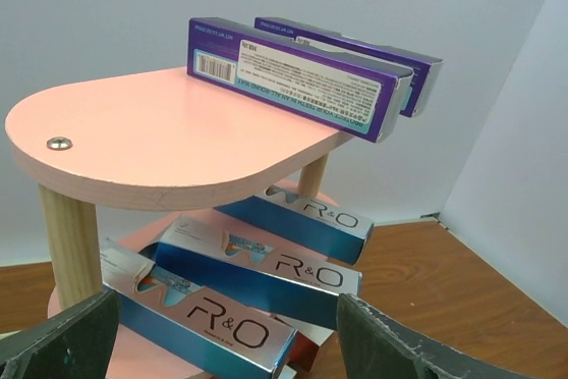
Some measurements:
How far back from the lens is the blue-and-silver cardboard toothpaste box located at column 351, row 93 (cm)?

about 28.3 cm

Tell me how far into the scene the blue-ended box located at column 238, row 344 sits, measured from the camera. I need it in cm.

about 28.3 cm

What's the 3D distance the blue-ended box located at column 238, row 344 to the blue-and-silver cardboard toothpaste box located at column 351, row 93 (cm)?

about 19.7 cm

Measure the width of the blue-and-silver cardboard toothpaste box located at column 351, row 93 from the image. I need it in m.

about 0.047 m

